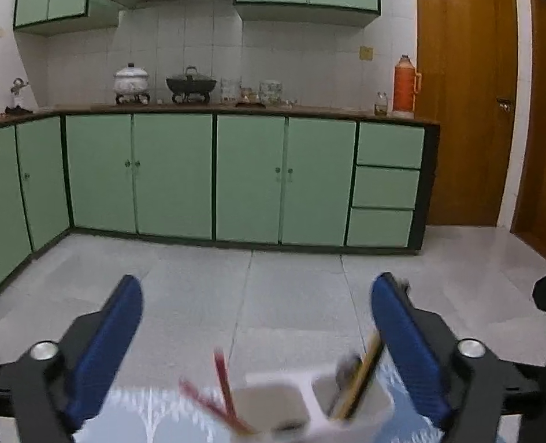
### What distance separates the white two-compartment utensil holder at <308, 435> from the camera? In m, please. Tell me briefly.
Roughly 0.26 m.

### Looking at this photo, is the point at <1, 196> or the point at <221, 152> farther from where the picture was taken? Answer in a sentence.
It would be the point at <221, 152>.

### What's the length of the vector from the white two-compartment utensil holder at <308, 435> to the point at <172, 342>? In m, please. Answer in a sentence.
I'd say 1.09 m.

### What's nearer the camera in this picture, the point at <425, 161> or the point at <337, 55>? Answer in a sentence.
The closer one is the point at <425, 161>.

### Is the point at <172, 342> less than 0.53 m out from the lens? True or false?
false

### Distance from the point at <337, 55> to the point at <241, 274>? In m, please. Tell me briefly.
roughly 1.49 m

### depth of the point at <0, 4>
In m, please. Tell me briefly.
1.44 m from the camera.

